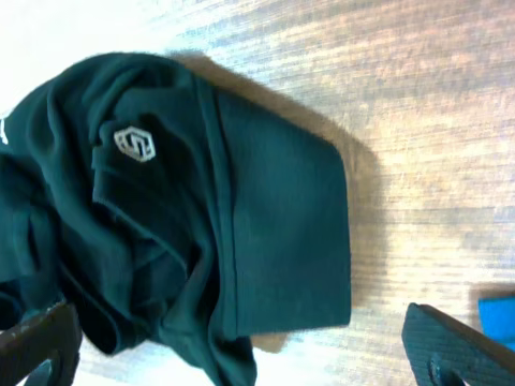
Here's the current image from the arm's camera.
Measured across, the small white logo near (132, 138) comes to 0.020 m.
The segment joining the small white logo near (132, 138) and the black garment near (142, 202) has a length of 0.031 m.
